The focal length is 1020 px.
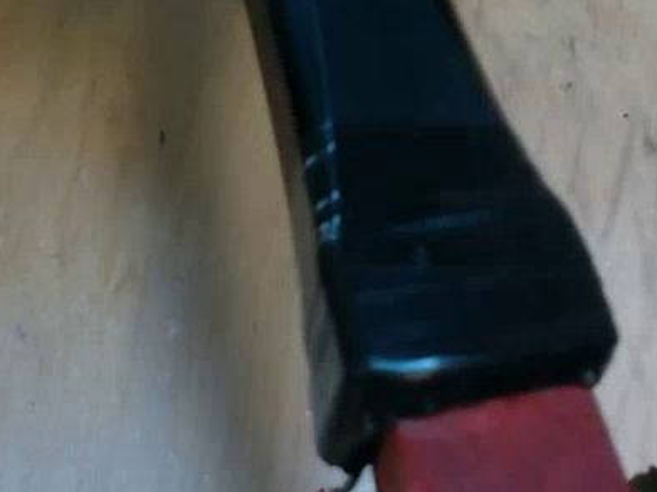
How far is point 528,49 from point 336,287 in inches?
8.23

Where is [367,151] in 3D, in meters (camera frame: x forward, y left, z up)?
(0.098, -0.004, 0.009)

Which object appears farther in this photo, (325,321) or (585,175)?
(585,175)

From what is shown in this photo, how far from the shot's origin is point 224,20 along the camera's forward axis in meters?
0.286

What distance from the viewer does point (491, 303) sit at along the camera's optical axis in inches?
3.51

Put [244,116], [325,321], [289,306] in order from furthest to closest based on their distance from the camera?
1. [244,116]
2. [289,306]
3. [325,321]

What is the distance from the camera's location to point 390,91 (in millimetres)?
103

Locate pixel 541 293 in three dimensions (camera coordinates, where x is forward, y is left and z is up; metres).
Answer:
(0.090, -0.019, -0.004)

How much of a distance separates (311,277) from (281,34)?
0.094 feet

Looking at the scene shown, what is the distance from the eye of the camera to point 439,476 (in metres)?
0.084

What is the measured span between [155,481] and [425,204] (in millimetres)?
146

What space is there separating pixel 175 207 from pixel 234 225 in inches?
0.62

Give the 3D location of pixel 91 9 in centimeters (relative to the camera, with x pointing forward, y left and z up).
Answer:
(28.7, 6.5, 6.5)

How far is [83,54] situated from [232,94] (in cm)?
4.2

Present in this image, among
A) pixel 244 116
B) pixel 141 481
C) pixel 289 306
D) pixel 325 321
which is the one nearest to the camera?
pixel 325 321

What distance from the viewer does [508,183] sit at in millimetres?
97

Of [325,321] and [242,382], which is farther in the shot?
[242,382]

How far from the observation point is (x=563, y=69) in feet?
0.922

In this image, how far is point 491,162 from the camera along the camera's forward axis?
0.322 ft

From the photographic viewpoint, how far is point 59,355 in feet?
0.772

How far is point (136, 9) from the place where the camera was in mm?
287

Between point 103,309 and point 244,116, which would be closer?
point 103,309

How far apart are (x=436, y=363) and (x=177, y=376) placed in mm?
156
